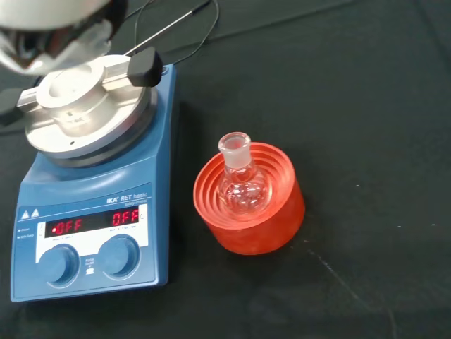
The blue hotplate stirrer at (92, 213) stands 12 cm high.
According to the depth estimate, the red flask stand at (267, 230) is 36 cm from the camera.
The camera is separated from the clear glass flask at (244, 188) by 38 cm.
